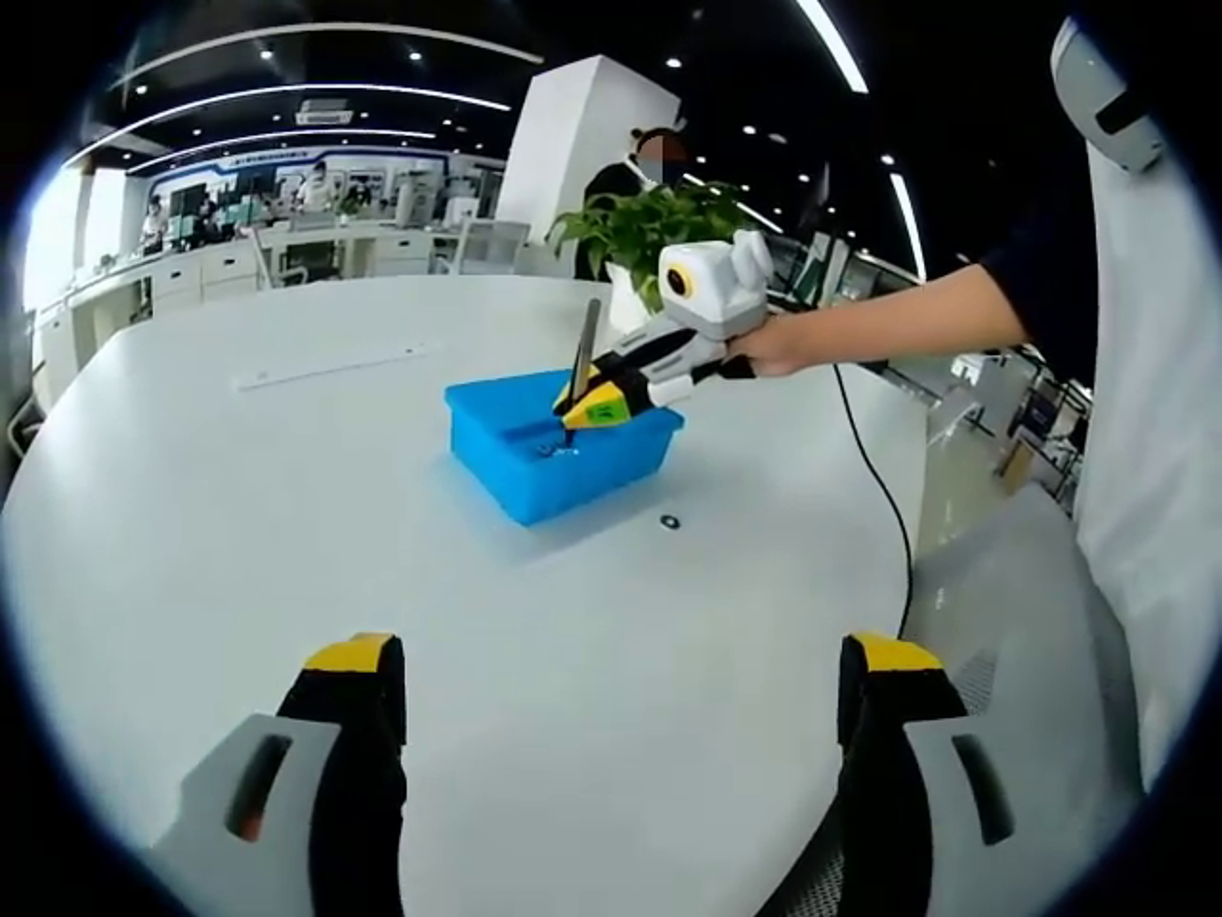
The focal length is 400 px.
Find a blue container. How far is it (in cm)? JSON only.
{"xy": [545, 486], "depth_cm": 25.3}
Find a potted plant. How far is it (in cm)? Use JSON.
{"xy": [625, 234], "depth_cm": 62.9}
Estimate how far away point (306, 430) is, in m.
0.28
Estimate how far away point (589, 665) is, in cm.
18.7
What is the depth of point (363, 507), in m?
0.23
